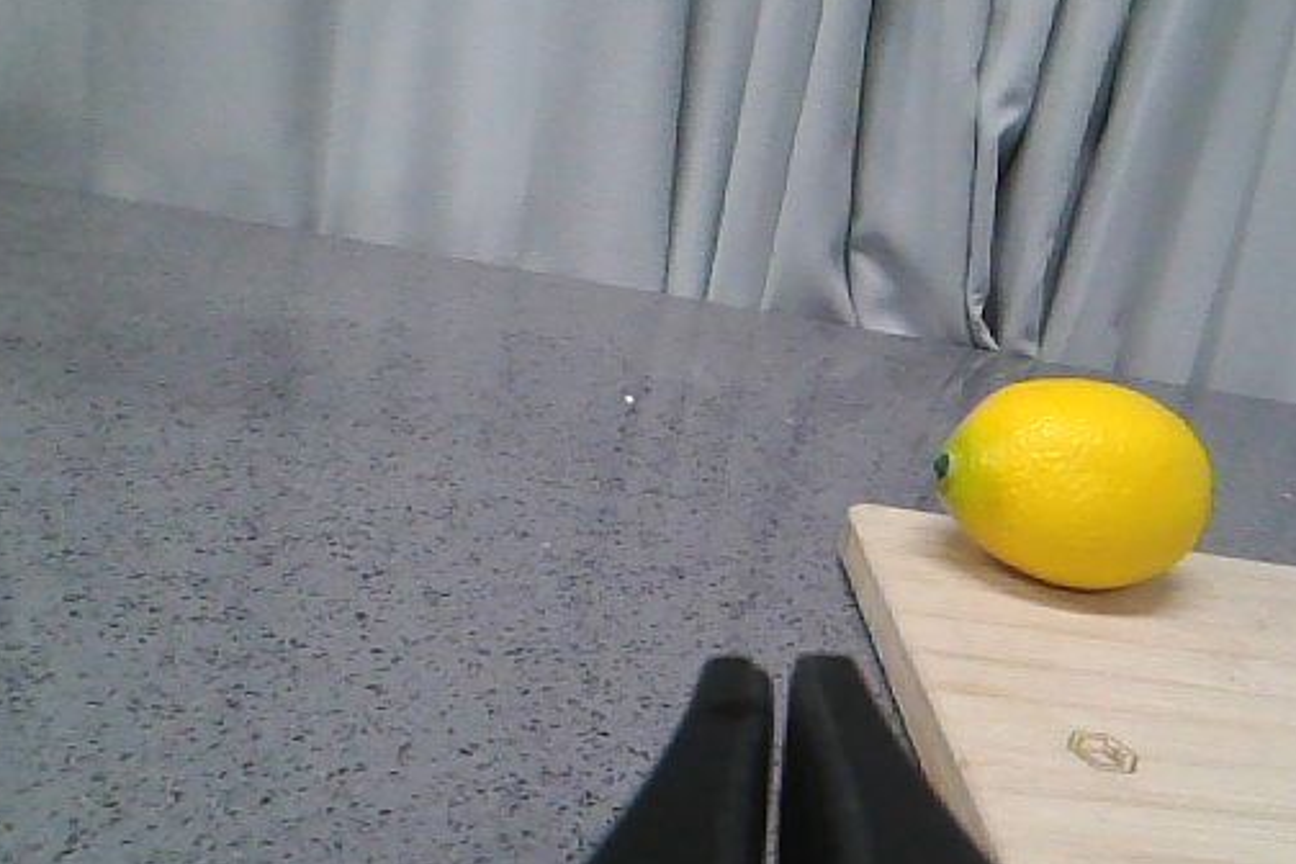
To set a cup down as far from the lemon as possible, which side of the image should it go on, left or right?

Left

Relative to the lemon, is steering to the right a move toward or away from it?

Toward

